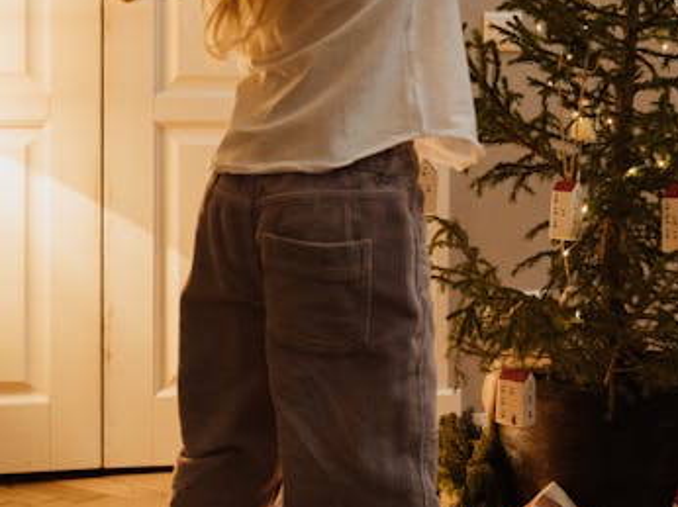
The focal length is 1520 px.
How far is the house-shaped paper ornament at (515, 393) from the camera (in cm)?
230.3
